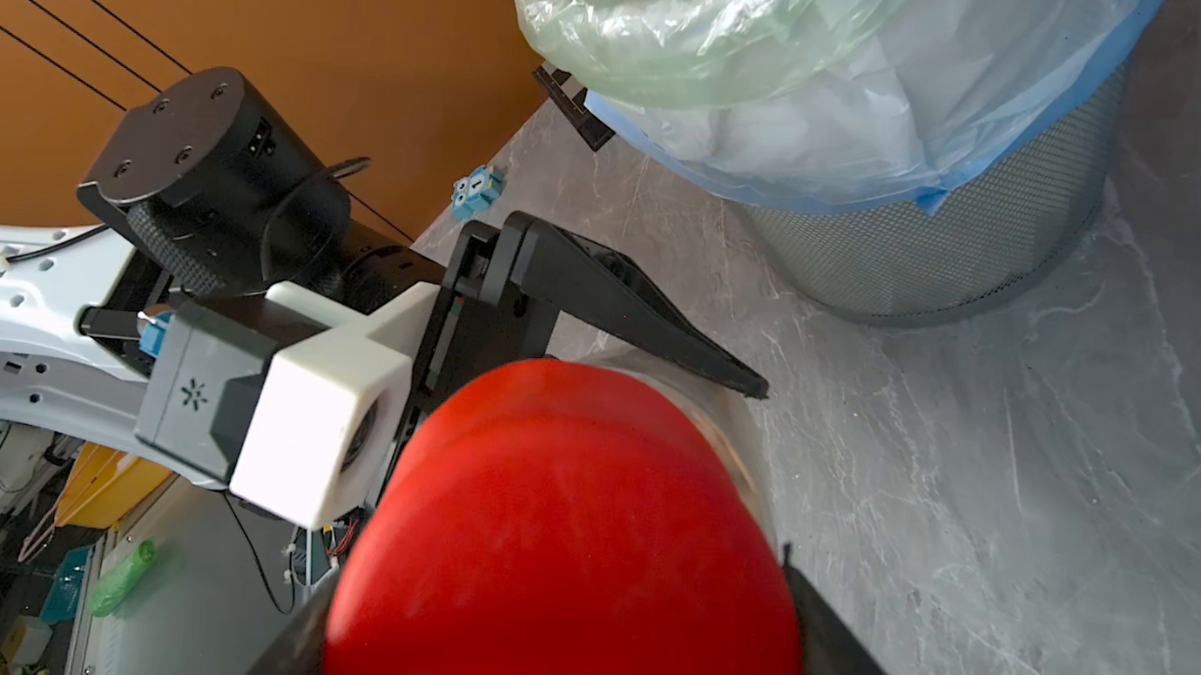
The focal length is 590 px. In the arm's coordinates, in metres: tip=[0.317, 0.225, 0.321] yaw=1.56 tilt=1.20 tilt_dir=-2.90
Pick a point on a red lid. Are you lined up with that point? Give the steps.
Red lid: at (561, 629)
Spot straight below the gripper: (567, 600)
Offset right in the picture ~ 0.015 m
Offset up in the picture ~ -0.008 m
Picture right, in the arm's axes = (cos(yaw), sin(yaw)) = (cos(1.56), sin(1.56)) = (0.011, 1.000)
Picture up, in the arm's axes = (-sin(yaw), cos(yaw)) = (-1.000, 0.011)
Move = offset right * picture right + offset up * picture up = 0.015 * (0.011, 1.000) + (-0.008) * (-1.000, 0.011) = (0.008, 0.015) m
Target = tip + move = (0.317, 0.225) + (0.008, 0.015) = (0.325, 0.240) m
Length of the move = sqrt(0.008**2 + 0.015**2) = 0.017 m
Lined up (within 0.02 m)? 0.017 < 0.02, so yes
